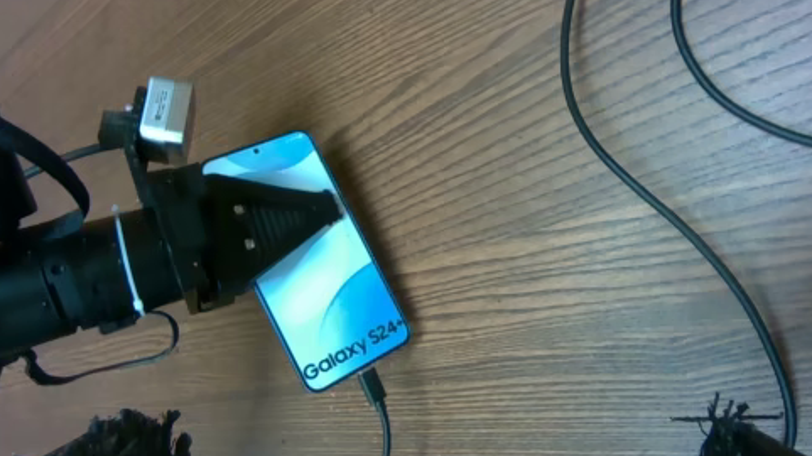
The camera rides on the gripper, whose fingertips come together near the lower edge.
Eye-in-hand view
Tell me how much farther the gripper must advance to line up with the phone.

~23.1 centimetres

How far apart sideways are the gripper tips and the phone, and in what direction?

7.3 centimetres to the left

